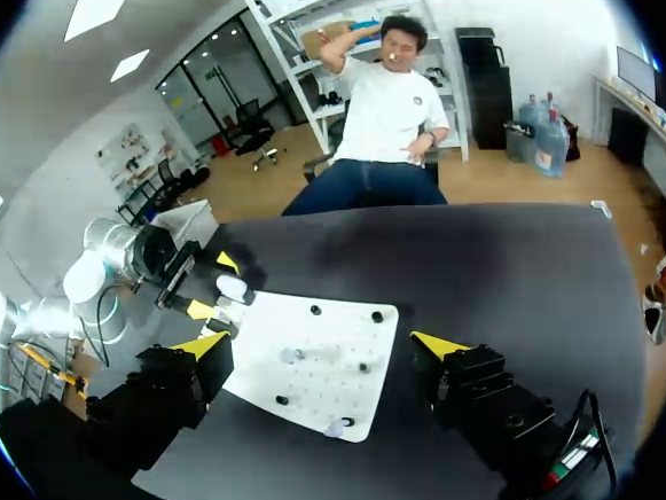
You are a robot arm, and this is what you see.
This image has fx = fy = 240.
Find which of point (x=418, y=429) and point (x=339, y=283) lies farther from the camera.
(A) point (x=418, y=429) (B) point (x=339, y=283)
(B)
Point (x=418, y=429) is how far from point (x=291, y=92)?
(A) 3.83 m (B) 1.93 m (C) 5.38 m (D) 2.72 m
(A)
Where along the depth axis is point (x=426, y=447), counting from the camera?
(A) 0.24 m (B) 0.16 m
(B)
Of point (x=512, y=163) and point (x=216, y=95), which sits deeper in the scene?
(A) point (x=512, y=163) (B) point (x=216, y=95)
(B)
In this picture, how far from the camera is point (x=225, y=120)?
(A) 2.00 m (B) 3.39 m
(B)
